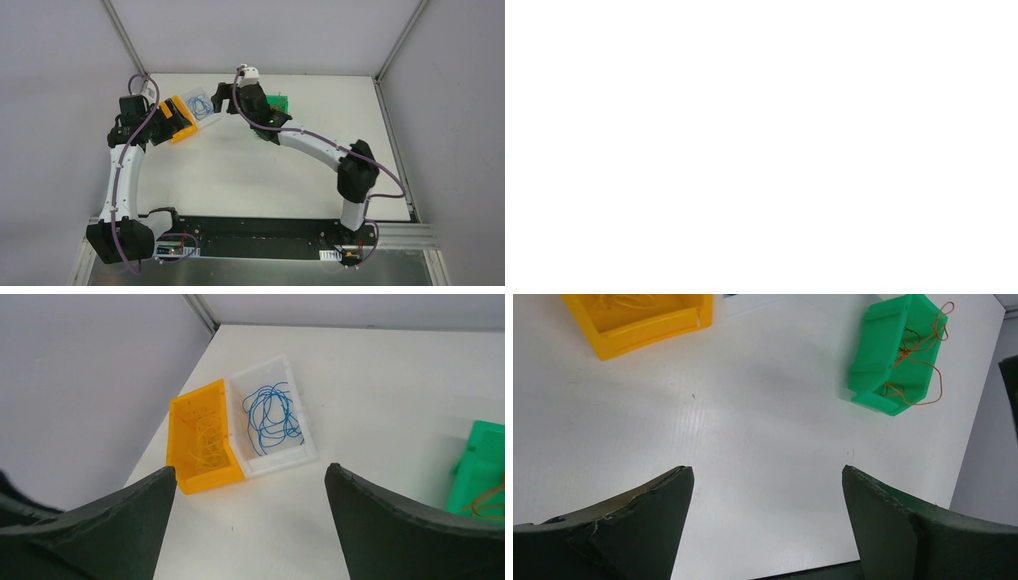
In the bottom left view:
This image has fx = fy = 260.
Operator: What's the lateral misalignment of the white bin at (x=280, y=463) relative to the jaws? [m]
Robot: 0.044m right
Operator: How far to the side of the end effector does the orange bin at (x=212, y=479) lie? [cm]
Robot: 6.8cm left
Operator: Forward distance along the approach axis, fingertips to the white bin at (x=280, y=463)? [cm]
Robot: around 14.7cm
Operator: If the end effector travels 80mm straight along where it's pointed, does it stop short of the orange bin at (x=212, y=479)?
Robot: yes
